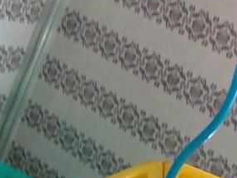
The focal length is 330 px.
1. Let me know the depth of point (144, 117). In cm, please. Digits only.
78.3
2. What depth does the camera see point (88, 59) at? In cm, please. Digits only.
83.2
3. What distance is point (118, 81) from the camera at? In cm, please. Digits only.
80.4
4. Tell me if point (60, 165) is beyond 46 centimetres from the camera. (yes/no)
Yes
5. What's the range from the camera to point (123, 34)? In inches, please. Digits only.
30.8
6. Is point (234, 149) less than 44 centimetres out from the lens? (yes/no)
No
